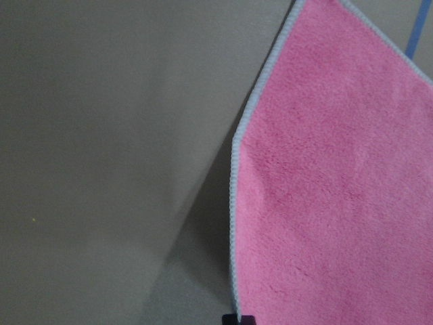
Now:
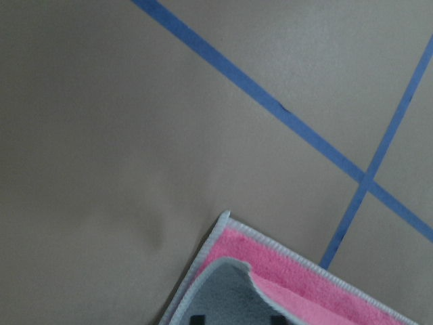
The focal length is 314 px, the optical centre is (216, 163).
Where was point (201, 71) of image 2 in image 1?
out of view
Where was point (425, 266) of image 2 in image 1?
out of view
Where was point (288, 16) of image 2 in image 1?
out of view
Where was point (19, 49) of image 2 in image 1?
out of view
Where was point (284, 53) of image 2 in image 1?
out of view
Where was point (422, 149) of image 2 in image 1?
out of view
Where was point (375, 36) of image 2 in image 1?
out of view
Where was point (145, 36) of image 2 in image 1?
out of view
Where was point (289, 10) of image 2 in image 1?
out of view
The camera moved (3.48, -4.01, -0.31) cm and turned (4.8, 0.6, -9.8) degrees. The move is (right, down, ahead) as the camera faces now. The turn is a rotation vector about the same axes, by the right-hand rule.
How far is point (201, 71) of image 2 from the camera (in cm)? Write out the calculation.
Match in image 1: out of view, so can't triangulate
Depth by eye ≈ 20.6 cm
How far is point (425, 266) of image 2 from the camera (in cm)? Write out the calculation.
Match in image 1: out of view, so can't triangulate
Depth by eye ≈ 28.9 cm
